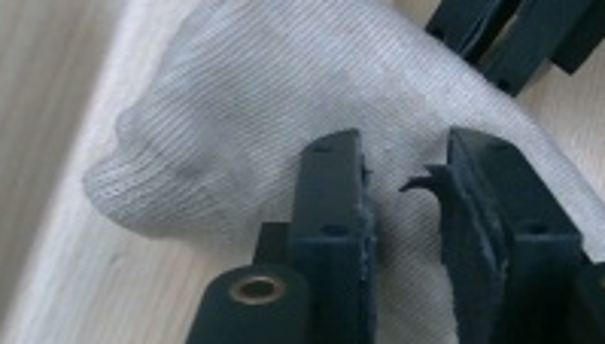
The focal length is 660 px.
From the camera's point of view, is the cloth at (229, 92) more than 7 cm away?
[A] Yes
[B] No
[A] Yes

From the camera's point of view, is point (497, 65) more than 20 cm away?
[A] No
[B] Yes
[A] No

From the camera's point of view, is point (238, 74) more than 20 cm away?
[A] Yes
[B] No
[B] No

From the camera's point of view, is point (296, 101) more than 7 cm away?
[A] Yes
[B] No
[A] Yes

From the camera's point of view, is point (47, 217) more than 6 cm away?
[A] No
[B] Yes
[B] Yes

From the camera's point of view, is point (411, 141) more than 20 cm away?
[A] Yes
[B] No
[B] No

